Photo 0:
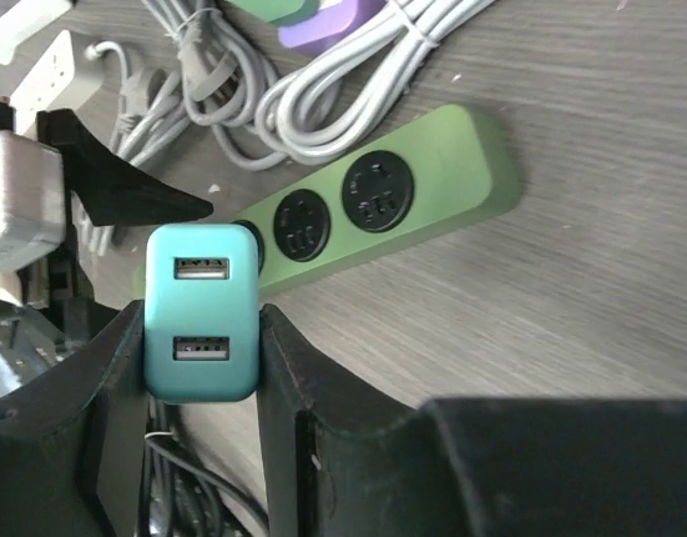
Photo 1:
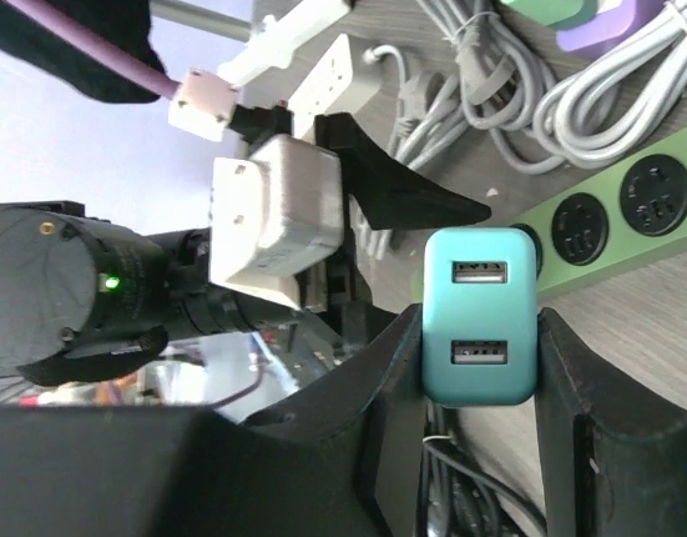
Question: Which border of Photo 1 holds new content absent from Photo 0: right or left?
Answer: left

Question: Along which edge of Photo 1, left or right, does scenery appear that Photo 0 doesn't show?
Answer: left

